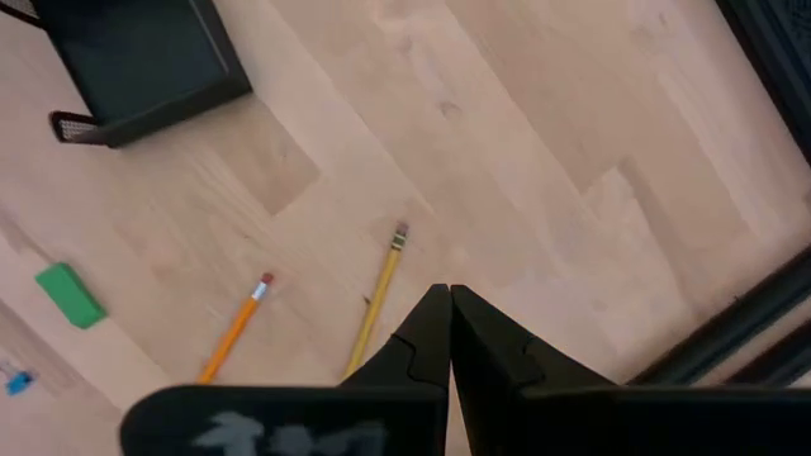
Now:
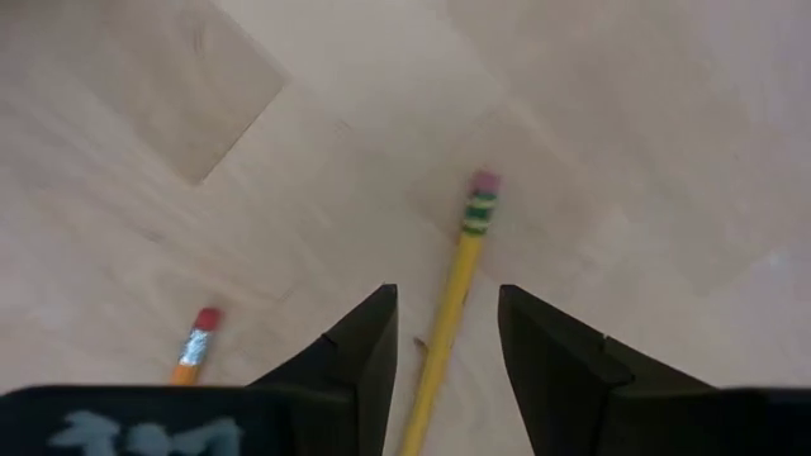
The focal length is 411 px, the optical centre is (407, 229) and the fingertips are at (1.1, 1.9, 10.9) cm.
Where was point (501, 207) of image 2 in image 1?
[408, 238]
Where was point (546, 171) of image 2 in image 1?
[429, 225]
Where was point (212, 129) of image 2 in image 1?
[283, 193]
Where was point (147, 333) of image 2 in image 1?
[234, 283]
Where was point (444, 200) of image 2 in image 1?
[382, 232]
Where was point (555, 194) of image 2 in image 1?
[433, 235]
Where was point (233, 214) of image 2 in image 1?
[287, 231]
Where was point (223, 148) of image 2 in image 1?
[287, 202]
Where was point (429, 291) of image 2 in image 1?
[371, 274]
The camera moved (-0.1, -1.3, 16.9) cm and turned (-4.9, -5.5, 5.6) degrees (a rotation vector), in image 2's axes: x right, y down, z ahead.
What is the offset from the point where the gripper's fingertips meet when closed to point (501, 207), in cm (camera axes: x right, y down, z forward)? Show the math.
Match in image 1: (408, 238)
Lens distortion: small
Corrected for the turn = (408, 238) rotated by (4.9, 5.5, -5.6) degrees = (447, 201)
Disparity in x = 447 - 501 = -54 px
Pixels from centre = 447 - 407 = 40 px
Depth = (focal length * move right - pixels from centre * move ahead) / disparity = (411 * (-0.1) - 40 * 16.9) / (-54) = (-41.1 - 676) / (-54) = -717.1 / (-54) = 13.3 cm
Right of the camera = (x - centre x) * depth / focal length = (501 - 407) * 13.3 / 411 = 3.0 cm
Down from the camera = (y - centre y) * depth / focal length = (207 - 229) * 13.3 / 411 = -0.7 cm
From the fingertips = (right, down, depth) - fingertips = (3.0, -0.7, 13.3) - (1.1, 1.9, 10.9) = (1.9, -2.6, 2.4) cm
Would the fingertips close on that exact spot? no
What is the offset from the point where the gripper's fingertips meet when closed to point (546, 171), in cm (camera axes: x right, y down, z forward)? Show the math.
Match in image 1: (429, 225)
Lens distortion: small
Corrected for the turn = (429, 225) rotated by (4.9, 5.5, -5.6) degrees = (467, 185)
Disparity in x = 467 - 546 = -79 px
Pixels from centre = 467 - 407 = 60 px
Depth = (focal length * move right - pixels from centre * move ahead) / disparity = (411 * (-0.1) - 60 * 16.9) / (-79) = (-41.1 - 1014) / (-79) = -1055.1 / (-79) = 13.4 cm
Right of the camera = (x - centre x) * depth / focal length = (546 - 407) * 13.4 / 411 = 4.5 cm
Down from the camera = (y - centre y) * depth / focal length = (171 - 229) * 13.4 / 411 = -1.9 cm
From the fingertips = (right, down, depth) - fingertips = (4.5, -1.9, 13.4) - (1.1, 1.9, 10.9) = (3.4, -3.8, 2.5) cm
Would the fingertips close on that exact spot? no
